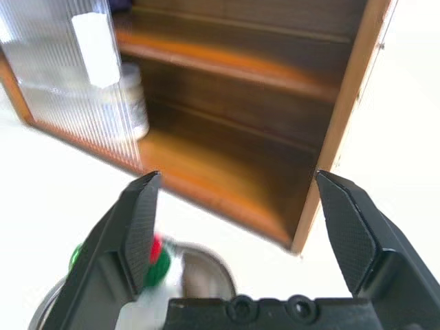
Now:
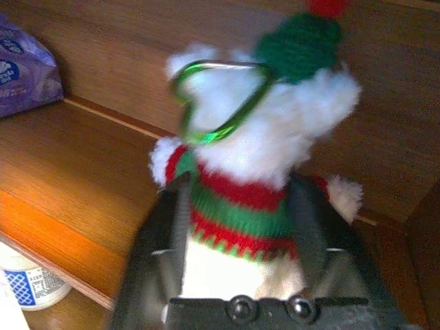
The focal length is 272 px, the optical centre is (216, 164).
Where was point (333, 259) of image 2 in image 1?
on the gripper
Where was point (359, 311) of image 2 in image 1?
on the gripper
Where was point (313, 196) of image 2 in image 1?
on the gripper
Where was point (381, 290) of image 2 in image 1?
on the gripper
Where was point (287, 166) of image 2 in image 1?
out of view
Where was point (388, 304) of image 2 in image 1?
on the gripper
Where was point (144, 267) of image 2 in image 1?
on the gripper
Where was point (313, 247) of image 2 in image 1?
on the gripper
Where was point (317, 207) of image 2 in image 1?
on the gripper
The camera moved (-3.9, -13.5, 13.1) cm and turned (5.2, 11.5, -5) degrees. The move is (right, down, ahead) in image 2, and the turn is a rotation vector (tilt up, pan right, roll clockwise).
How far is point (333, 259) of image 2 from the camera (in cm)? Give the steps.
In image 1: it moves with the camera, so can't triangulate
Depth ~ 7.4 cm
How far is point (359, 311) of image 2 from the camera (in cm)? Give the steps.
In image 1: it moves with the camera, so can't triangulate
Depth ~ 6.0 cm
